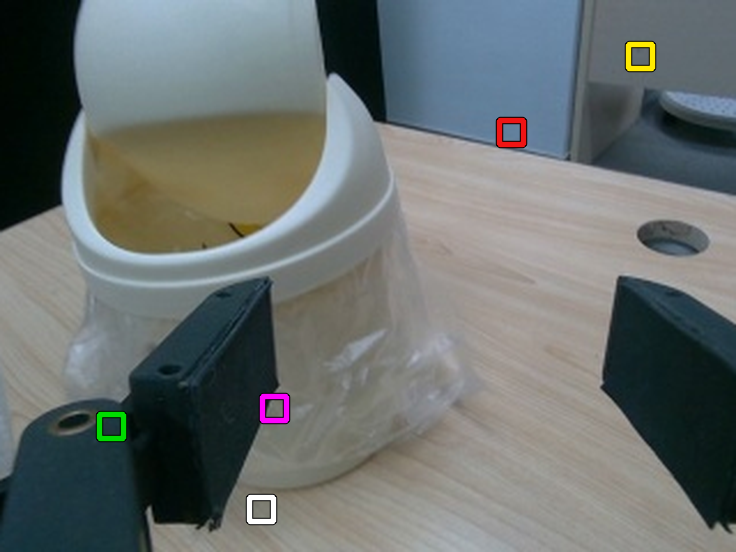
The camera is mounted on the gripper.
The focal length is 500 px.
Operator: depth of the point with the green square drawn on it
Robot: Around 6.4 cm.
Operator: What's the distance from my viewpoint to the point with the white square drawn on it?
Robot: About 24.8 cm.
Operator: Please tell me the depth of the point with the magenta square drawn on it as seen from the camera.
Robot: The camera is 20.0 cm from the point with the magenta square drawn on it.
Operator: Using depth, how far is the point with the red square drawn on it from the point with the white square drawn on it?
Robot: About 169.8 cm, straight-line.
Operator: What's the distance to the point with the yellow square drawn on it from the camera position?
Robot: Its depth is about 133.1 cm.
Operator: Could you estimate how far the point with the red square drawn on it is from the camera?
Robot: Close to 172.7 cm.
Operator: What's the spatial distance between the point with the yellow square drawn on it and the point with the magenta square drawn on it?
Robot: 153.1 cm or so.
